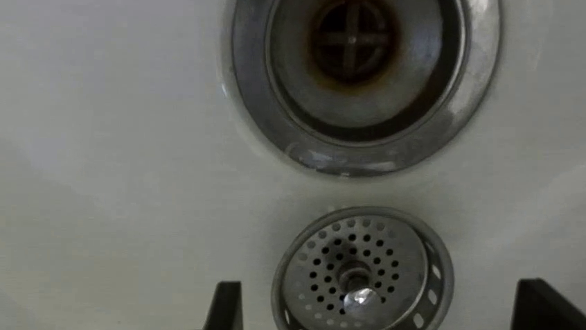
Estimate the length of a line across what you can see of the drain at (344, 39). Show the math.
True size: about 3.6 cm
Edge pixels: (312, 41), (395, 37)
Apparent size = sqrt((395 - 312)^2 + (41 - 37)^2) = 83 px
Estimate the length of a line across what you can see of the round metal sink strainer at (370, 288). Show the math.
True size: about 8.4 cm
Edge pixels: (273, 288), (452, 288)
Apparent size = 452 - 273 = 179 px
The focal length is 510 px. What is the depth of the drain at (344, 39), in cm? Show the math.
Depth = focal length * true size / apparent size = 510 * 3.6 / 83 = 22.1 cm
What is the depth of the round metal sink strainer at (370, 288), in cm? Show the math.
Depth = focal length * true size / apparent size = 510 * 8.4 / 179 = 23.9 cm
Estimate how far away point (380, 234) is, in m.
0.240
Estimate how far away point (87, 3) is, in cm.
20.5
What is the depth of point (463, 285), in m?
0.264
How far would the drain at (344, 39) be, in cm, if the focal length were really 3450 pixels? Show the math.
Depth = focal length * true size / apparent size = 3450 * 3.6 / 83 = 149.6 cm
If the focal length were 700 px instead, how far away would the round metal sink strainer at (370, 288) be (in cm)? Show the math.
Depth = focal length * true size / apparent size = 700 * 8.4 / 179 = 32.8 cm
